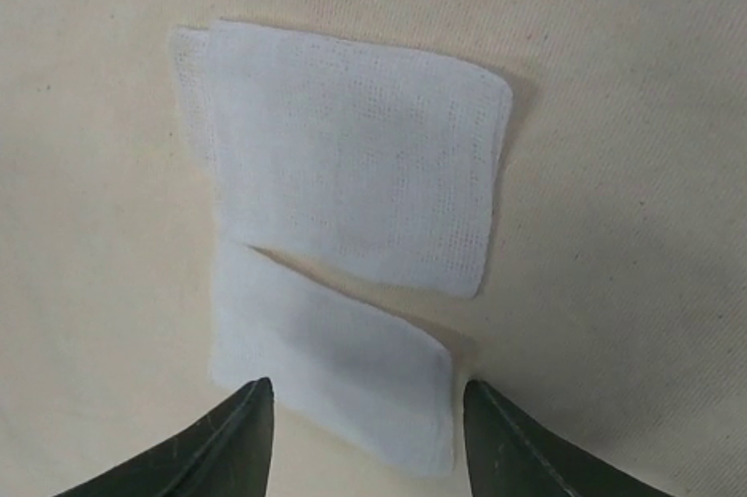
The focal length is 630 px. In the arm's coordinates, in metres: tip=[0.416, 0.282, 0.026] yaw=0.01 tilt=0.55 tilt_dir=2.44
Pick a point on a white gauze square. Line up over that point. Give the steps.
White gauze square: pixel (348, 365)
Going straight down, the gripper lands at: (384, 373)
Offset right in the picture: about -0.010 m
Offset up in the picture: about -0.001 m
Picture right, in the arm's axes = (cos(yaw), sin(yaw)) = (cos(0.01), sin(0.01)) = (1.000, 0.010)
Picture up, in the arm's axes = (-sin(yaw), cos(yaw)) = (-0.010, 1.000)
Move = offset right * picture right + offset up * picture up = -0.010 * (1.000, 0.010) + (-0.001) * (-0.010, 1.000) = (-0.010, -0.001) m
Target = tip + move = (0.416, 0.282) + (-0.010, -0.001) = (0.406, 0.281) m
Length of the move = sqrt((-0.010)^2 + (-0.001)^2) = 0.010 m
Lined up before moving (within 0.02 m)? 0.010 < 0.02, so yes
